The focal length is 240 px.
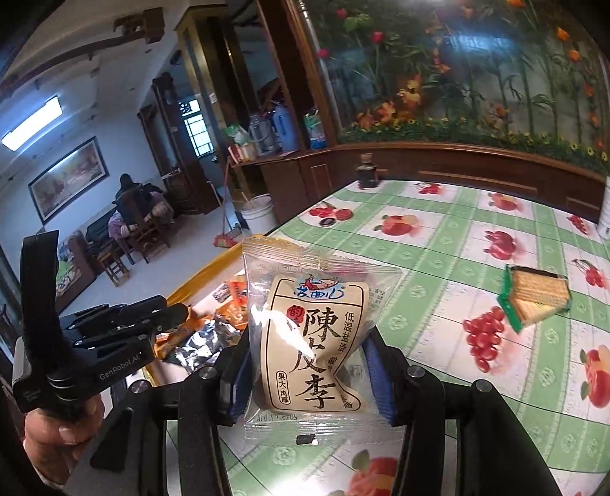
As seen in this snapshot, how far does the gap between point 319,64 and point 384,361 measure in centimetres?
166.0

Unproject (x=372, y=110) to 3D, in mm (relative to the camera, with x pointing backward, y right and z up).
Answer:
(-1204, 386, 809)

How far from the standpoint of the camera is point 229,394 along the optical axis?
6.6 centimetres

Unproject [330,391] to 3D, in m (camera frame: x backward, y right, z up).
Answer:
(-0.082, 0.010, -0.056)

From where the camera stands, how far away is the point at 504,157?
0.790 meters

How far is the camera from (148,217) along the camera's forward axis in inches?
108.89

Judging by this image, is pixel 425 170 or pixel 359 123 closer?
pixel 425 170

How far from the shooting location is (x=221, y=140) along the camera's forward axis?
208.3 cm

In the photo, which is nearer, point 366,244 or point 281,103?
point 366,244

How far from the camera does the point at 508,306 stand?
0.673ft

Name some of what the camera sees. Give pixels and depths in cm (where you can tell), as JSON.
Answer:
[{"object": "green cracker packet", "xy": [533, 296]}, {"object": "clear plum snack bag", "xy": [315, 331]}, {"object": "tray", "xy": [208, 268], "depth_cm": 40.8}]

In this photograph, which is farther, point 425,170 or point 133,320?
point 425,170

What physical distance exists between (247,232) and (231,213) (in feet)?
1.337

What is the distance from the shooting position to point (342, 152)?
56.60 inches

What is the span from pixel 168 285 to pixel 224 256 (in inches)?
83.22

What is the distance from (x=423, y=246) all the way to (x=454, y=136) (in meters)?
1.020

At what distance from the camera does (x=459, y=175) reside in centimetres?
101.2

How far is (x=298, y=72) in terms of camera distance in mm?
1386
